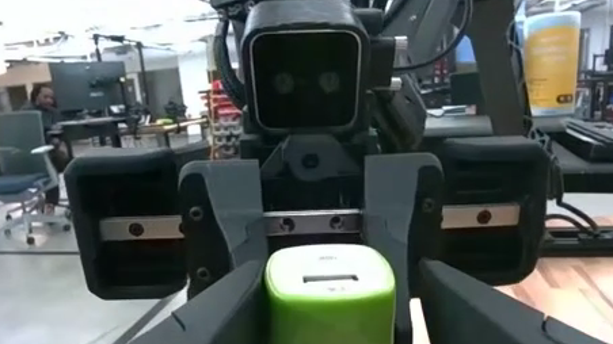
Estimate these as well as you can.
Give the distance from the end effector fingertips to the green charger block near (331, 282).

0.8 in.

